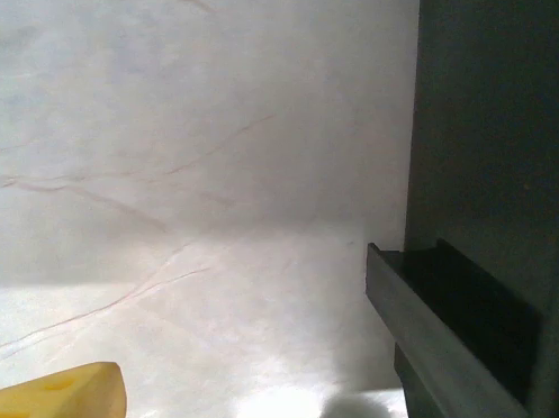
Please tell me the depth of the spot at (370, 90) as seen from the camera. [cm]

approximately 11.1 cm

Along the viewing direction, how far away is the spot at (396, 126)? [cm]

approximately 11.3 cm

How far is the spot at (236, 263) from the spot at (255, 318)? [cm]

approximately 1.7 cm

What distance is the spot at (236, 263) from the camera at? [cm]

approximately 11.7 cm

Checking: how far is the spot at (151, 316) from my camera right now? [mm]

approximately 118 mm

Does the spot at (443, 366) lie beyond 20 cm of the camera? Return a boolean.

false

